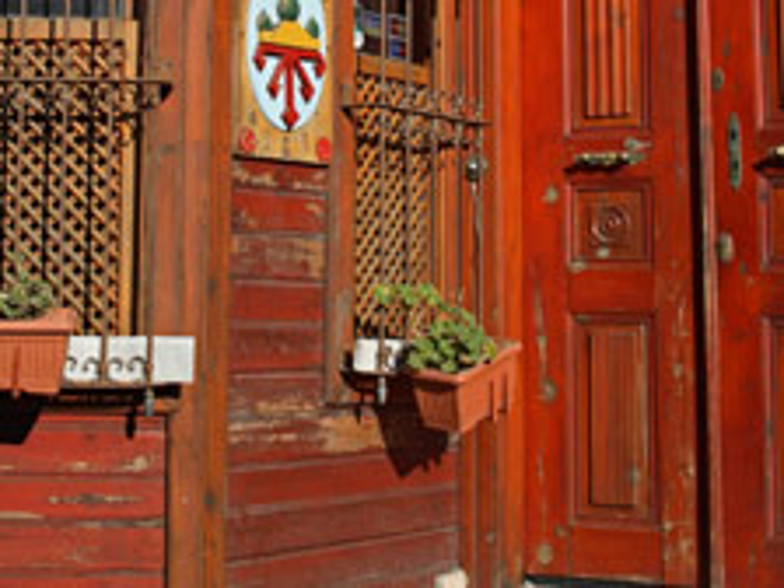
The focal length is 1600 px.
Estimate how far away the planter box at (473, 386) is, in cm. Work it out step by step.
Opposite edges: (413, 400), (520, 368)
Real size: about 35.5 cm
Size in the image = sqrt((520 - 413)^2 + (400 - 368)^2) = 112 px
Depth = focal length * real size / size in the image = 1600 * 35.5 / 112 = 507.1 cm
